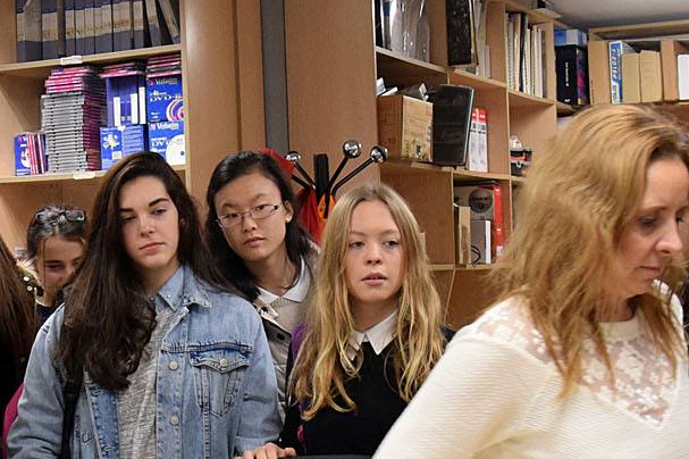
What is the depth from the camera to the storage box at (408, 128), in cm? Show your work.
Opposite edges: (404, 94), (404, 161)
Physical size across the view ~ 25.7 cm
Size in pixels = 161 - 94 = 67 px
Focal length ~ 1410 px
Depth = focal length * physical size / size in pixels = 1410 * 25.7 / 67 = 540.9 cm
